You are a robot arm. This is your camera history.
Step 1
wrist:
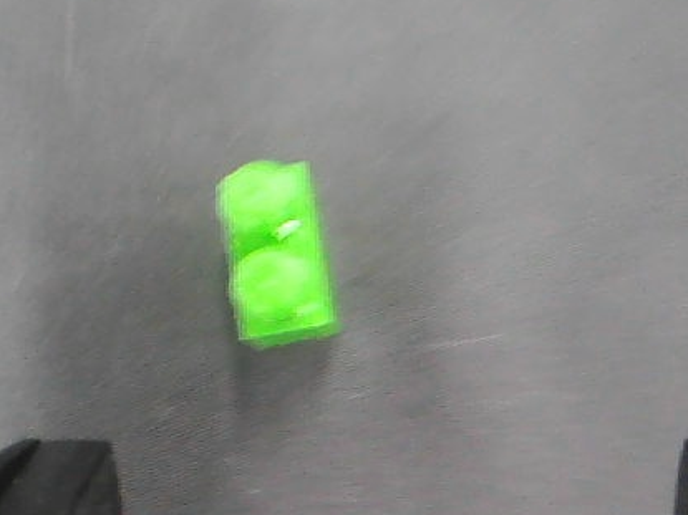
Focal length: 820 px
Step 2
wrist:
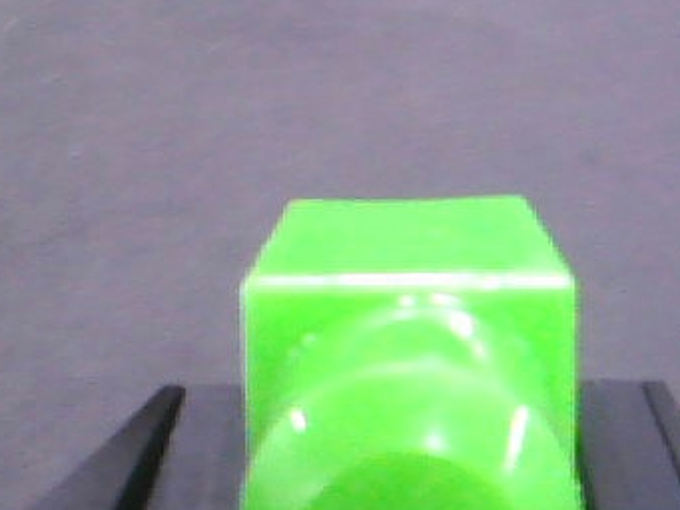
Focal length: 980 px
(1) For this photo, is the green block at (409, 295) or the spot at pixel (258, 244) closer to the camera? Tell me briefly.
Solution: It's the green block at (409, 295).
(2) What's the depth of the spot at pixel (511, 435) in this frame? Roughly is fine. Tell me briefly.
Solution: Around 88 millimeters.
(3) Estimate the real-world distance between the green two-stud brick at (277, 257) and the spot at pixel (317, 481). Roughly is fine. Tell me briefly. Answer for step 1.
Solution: Approximately 90 millimeters.
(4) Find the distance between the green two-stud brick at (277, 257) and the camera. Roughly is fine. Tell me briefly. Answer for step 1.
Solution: Close to 304 millimeters.
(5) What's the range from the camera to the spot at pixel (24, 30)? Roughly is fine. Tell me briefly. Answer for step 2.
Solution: About 674 millimeters from the camera.
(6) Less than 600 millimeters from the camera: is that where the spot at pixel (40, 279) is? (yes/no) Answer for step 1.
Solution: Yes.
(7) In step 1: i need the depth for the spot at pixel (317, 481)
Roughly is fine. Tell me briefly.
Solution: About 320 millimeters.
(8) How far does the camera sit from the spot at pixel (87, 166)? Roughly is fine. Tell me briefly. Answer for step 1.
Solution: Maybe 359 millimeters.
